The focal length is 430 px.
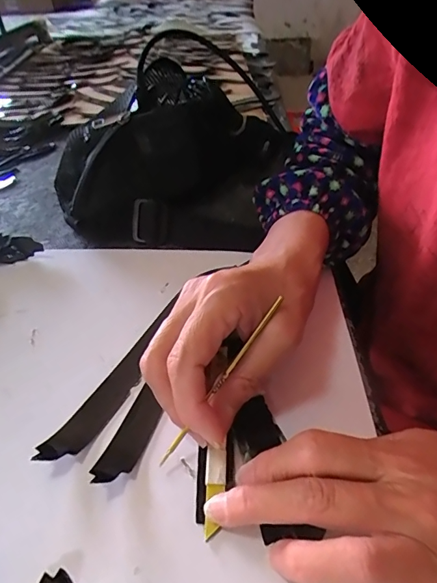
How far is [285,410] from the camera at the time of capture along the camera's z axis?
0.243 meters

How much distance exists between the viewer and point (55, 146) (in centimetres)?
55.1

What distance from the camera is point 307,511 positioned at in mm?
172

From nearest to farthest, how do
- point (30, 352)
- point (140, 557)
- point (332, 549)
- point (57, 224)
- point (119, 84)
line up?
point (332, 549) → point (140, 557) → point (30, 352) → point (57, 224) → point (119, 84)

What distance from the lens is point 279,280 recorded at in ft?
0.776

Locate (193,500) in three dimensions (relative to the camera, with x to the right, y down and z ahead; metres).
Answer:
(-0.012, 0.101, 0.206)

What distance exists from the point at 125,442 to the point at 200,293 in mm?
90

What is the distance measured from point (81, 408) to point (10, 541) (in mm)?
71

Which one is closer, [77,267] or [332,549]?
[332,549]

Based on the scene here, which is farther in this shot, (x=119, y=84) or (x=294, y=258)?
(x=119, y=84)

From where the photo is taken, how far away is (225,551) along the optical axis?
18.9 centimetres

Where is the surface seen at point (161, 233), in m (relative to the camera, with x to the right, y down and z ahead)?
(-0.050, -0.050, 0.371)

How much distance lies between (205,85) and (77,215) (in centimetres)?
16.4

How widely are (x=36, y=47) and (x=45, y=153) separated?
25.42 inches

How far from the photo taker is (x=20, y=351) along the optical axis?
0.289 m

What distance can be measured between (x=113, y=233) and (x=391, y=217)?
0.754ft

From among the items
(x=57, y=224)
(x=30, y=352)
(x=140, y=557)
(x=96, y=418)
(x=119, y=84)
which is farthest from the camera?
(x=119, y=84)

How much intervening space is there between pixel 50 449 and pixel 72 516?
1.36 inches

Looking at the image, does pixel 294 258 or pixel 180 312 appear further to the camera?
pixel 294 258

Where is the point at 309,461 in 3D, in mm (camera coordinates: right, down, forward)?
(39, 72, 181)

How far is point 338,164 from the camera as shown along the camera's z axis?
34.9 cm

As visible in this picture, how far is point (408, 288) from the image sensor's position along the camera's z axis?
0.312 metres

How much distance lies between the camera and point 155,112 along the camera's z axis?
39.2 cm
